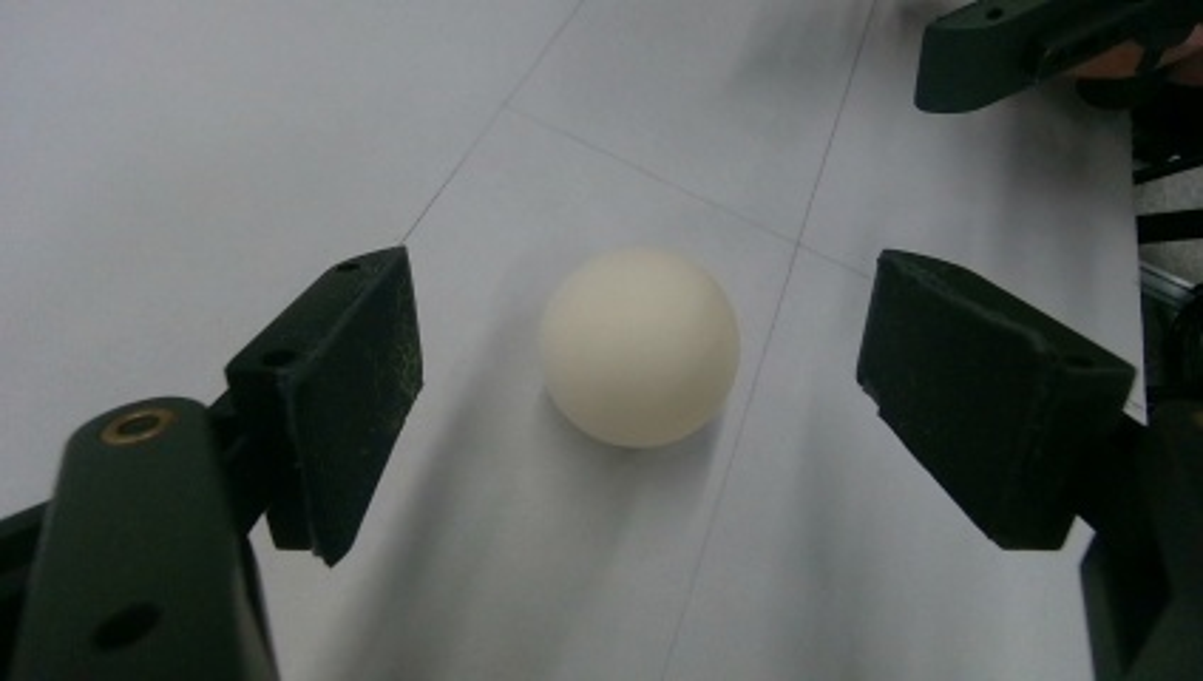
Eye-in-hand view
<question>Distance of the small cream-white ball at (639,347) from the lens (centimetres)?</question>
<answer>10.8 centimetres</answer>
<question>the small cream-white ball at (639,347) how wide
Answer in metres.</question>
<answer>0.038 metres</answer>
